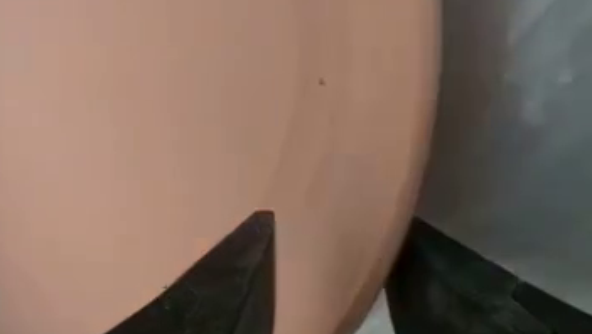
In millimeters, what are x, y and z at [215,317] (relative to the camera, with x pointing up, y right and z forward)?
(-17, -9, 63)

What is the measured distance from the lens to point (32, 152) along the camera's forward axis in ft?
0.58

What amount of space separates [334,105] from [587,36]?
0.149ft

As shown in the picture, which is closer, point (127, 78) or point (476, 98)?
point (476, 98)

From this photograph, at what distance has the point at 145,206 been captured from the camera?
0.15 metres

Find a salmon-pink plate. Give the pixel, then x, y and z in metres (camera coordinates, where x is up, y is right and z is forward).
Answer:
(123, 49), at (0.032, -0.046, 0.144)

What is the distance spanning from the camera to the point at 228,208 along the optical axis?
0.13 metres

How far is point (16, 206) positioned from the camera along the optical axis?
18.2 cm

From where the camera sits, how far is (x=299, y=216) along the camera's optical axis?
0.12 m

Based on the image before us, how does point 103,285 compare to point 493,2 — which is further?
point 103,285

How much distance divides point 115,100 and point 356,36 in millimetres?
79

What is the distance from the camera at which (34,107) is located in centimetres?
17.0

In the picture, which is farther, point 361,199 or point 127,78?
point 127,78

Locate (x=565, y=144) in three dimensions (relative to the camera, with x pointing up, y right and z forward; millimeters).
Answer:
(4, 42, 86)

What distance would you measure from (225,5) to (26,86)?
0.09 meters

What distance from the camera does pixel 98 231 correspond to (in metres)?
0.16

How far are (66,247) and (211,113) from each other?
74 mm

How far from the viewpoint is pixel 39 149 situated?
173 millimetres
